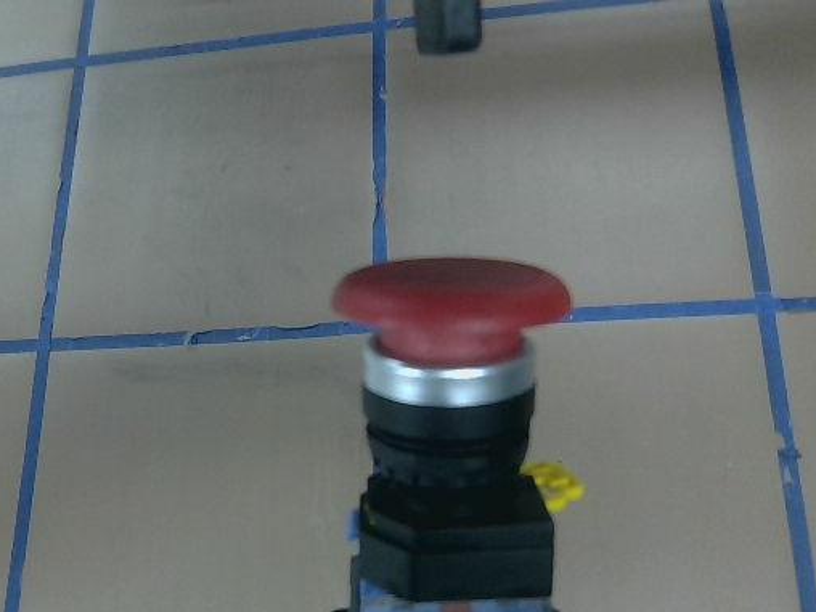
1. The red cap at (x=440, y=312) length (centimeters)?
3.8 cm
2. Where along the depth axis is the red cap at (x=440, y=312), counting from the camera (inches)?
4.8 in
